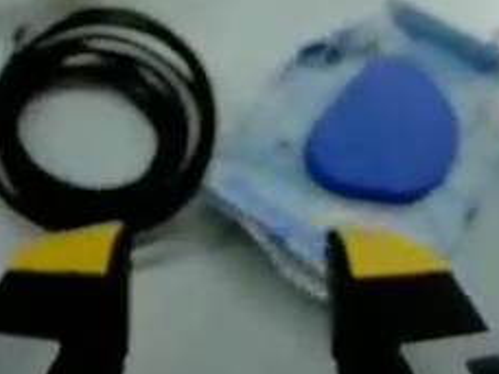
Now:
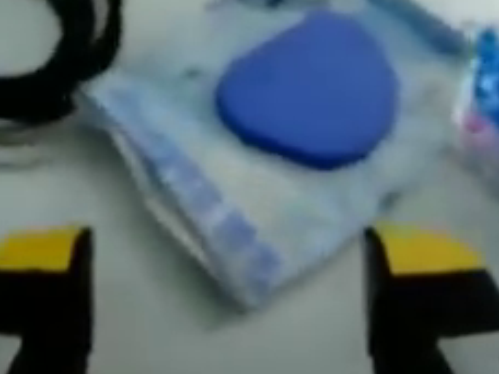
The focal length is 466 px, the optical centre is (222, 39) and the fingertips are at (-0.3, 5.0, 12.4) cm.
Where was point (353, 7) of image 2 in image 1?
[399, 46]
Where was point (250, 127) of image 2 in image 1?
[342, 181]
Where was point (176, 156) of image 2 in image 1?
[292, 224]
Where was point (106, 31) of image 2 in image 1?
[201, 127]
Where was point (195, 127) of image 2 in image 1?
[298, 193]
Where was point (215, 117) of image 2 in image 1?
[310, 179]
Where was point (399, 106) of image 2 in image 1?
[459, 129]
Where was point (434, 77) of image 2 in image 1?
[482, 96]
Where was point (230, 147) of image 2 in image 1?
[331, 203]
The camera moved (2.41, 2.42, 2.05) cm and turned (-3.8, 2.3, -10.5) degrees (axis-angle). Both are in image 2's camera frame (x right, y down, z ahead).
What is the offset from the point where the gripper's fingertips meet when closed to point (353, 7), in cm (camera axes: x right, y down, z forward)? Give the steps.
Same point in image 1: (399, 46)
Lens distortion: too large to triangulate
Depth: about 26.4 cm
Right of the camera: about 7.6 cm
Down from the camera: about -1.8 cm
From the fingertips = (right, down, depth) - fingertips = (7.6, -1.8, 26.4) - (-0.3, 5.0, 12.4) = (7.9, -6.8, 14.0) cm
Between the fingers? no
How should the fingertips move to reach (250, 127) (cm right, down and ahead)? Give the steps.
Same point in image 1: (342, 181)
Lens distortion: too large to triangulate
Depth: about 18.3 cm
Right of the camera = (x - centre x) * depth / focal length = (250 - 222) * 18.3 / 466 = 1.1 cm
Down from the camera = (y - centre y) * depth / focal length = (127 - 39) * 18.3 / 466 = 3.5 cm
From the fingertips = (right, down, depth) - fingertips = (1.1, 3.5, 18.3) - (-0.3, 5.0, 12.4) = (1.4, -1.5, 5.9) cm
Between the fingers? no
